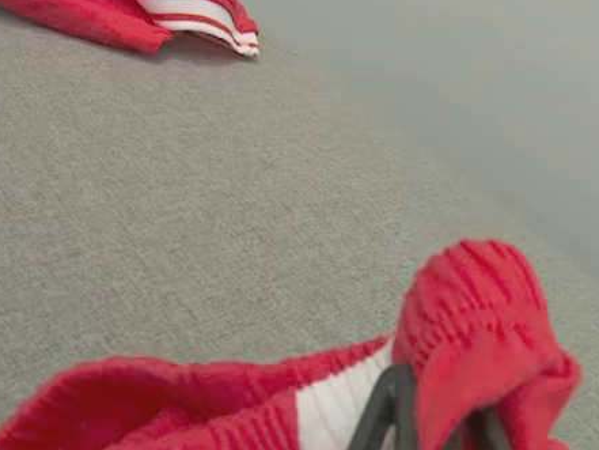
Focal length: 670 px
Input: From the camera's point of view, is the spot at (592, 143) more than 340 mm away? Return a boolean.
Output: True
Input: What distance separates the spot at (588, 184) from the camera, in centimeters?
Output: Depth: 58.7 cm.
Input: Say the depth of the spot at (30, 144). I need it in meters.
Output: Close to 0.277 m.
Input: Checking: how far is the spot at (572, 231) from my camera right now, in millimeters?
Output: Depth: 610 mm.
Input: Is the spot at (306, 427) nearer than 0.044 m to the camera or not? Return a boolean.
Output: False
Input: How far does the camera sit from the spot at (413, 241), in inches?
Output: It's 11.2 in away.
